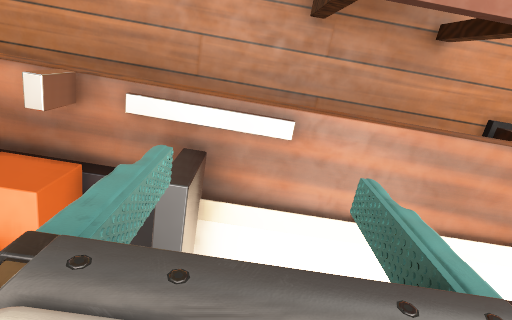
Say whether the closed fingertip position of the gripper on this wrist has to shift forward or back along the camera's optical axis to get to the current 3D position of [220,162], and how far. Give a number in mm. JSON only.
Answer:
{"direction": "forward", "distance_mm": 205}

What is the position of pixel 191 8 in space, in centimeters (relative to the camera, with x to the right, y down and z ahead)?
(-21.5, -50.6, 103.2)

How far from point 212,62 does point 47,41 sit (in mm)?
572

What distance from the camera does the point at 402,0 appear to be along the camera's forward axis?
602mm

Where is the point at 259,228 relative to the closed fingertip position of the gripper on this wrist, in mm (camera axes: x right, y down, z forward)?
(-1, 77, 220)

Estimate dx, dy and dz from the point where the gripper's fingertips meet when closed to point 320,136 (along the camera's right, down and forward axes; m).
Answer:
(0.074, -0.041, 0.194)

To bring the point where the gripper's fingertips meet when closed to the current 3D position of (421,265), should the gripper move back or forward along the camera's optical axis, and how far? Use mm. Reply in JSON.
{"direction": "back", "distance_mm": 71}

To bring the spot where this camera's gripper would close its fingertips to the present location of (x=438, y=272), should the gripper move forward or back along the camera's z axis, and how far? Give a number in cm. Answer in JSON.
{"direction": "back", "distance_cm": 8.1}

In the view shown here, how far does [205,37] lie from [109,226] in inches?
41.85

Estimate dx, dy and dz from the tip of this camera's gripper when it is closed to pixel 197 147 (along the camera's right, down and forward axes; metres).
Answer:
(-0.078, -0.028, 0.199)

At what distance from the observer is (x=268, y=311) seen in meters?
0.06

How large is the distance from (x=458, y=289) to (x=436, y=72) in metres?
1.20

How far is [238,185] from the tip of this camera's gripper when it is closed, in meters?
0.22

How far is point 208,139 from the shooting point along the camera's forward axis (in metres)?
0.38

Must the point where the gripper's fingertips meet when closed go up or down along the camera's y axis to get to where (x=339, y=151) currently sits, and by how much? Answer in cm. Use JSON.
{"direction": "up", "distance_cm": 2.3}

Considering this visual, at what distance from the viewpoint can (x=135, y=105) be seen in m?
0.36

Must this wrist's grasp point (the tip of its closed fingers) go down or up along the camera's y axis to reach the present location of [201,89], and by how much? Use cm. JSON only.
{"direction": "up", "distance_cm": 10.2}

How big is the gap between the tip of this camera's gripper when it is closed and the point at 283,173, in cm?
21.2

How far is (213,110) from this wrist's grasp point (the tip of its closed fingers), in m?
0.20

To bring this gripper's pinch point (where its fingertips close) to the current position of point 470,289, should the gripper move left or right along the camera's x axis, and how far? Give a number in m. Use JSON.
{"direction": "right", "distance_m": 0.061}
